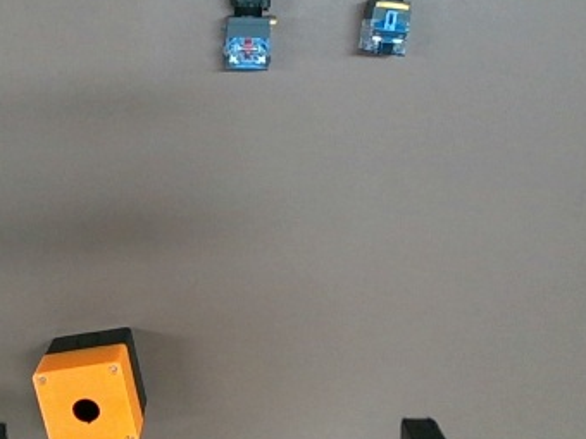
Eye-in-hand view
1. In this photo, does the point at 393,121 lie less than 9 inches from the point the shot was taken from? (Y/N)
N
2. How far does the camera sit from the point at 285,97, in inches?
~21.0 inches
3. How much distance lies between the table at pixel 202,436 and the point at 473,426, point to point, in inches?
~9.9 inches
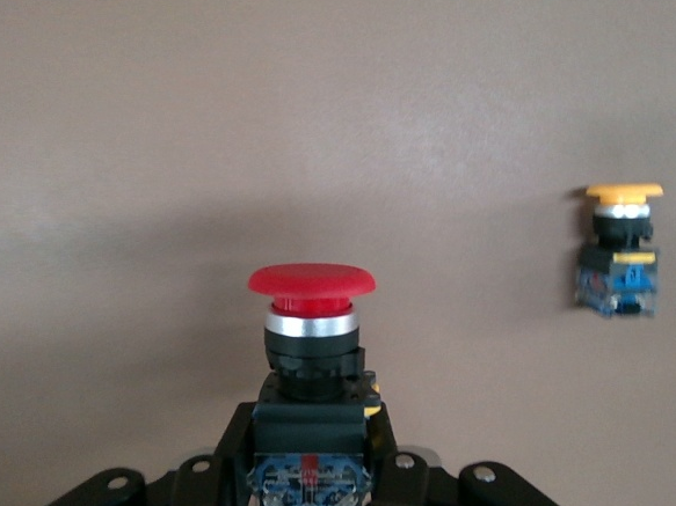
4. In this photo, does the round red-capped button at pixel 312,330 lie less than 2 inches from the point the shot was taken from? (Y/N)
N
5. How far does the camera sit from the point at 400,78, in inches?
~10.6 inches
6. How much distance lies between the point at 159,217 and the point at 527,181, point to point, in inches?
~9.1 inches
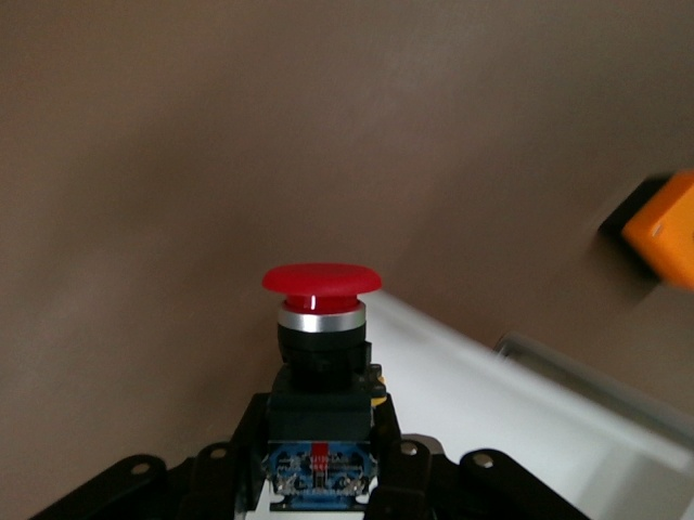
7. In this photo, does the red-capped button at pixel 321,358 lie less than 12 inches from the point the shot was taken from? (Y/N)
Y
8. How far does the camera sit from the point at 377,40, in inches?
~14.5 inches
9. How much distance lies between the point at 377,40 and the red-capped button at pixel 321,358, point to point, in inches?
~12.9 inches
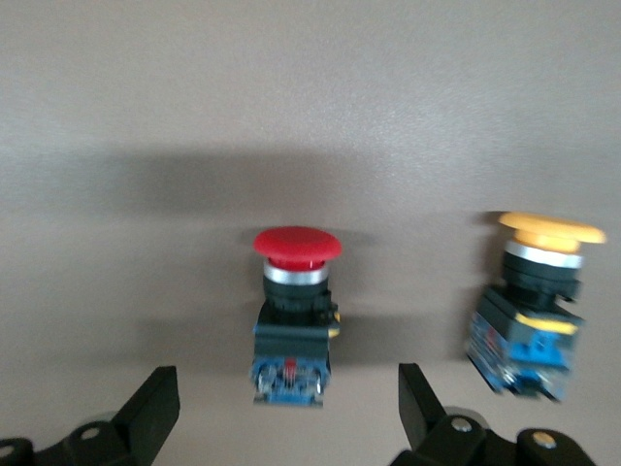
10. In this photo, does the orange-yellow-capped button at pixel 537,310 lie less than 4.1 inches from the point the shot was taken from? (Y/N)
N
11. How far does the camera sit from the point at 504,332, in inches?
~6.3 inches
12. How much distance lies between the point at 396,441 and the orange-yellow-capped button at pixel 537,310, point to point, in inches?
~4.2 inches
